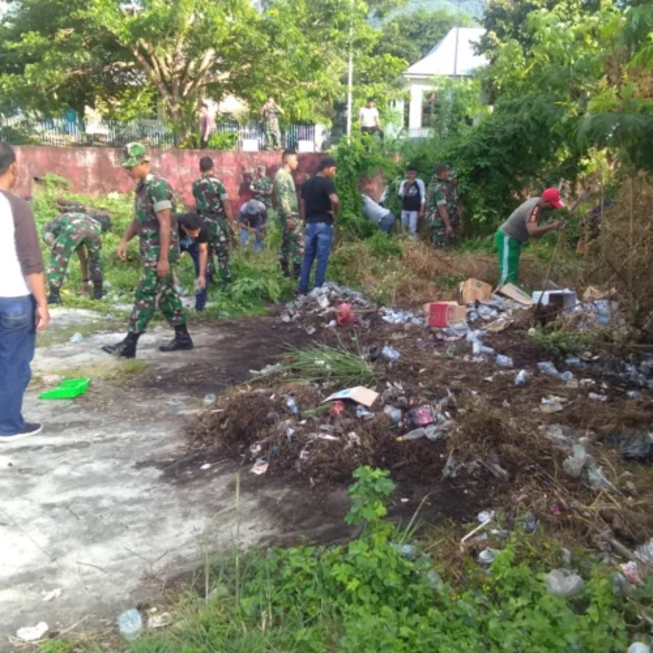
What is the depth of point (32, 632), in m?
2.648
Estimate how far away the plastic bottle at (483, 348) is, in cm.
592.4
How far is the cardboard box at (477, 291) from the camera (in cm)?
786.3
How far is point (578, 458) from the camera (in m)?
3.697
